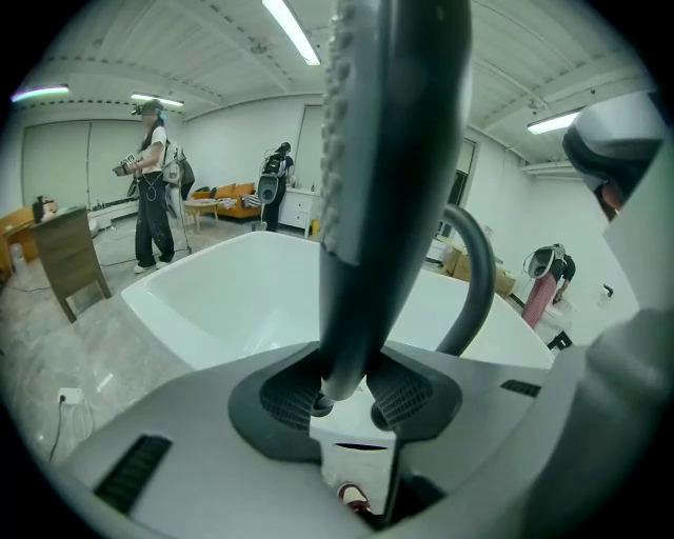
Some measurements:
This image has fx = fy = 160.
> Tell me the distance from the viewpoint to point (434, 299).
Options: 79 cm | 153 cm
79 cm
> Is point (296, 302) farther from the camera than point (224, 227), or is it the other way around?
Options: point (224, 227) | point (296, 302)
point (224, 227)
> Is the camera more than 500 cm away from point (251, 231)?
Options: No | Yes
No
> Report the depth value at point (257, 133).
Options: 248 cm | 114 cm
248 cm
